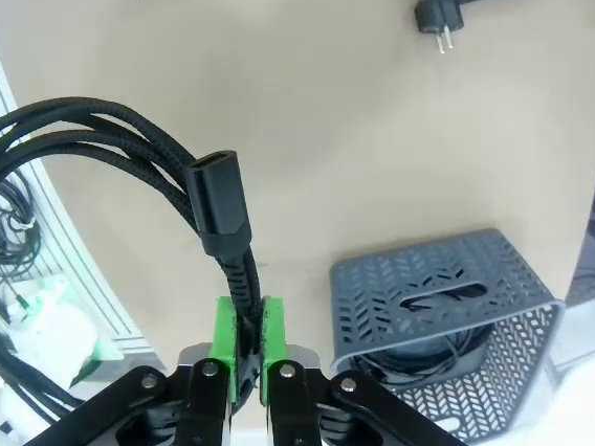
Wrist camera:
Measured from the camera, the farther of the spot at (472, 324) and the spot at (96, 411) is the spot at (472, 324).
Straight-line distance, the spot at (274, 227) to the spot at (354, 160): ten centimetres.
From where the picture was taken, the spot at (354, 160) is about thirty-four centimetres away.
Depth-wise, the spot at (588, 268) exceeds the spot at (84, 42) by one hundred thirty-six centimetres.
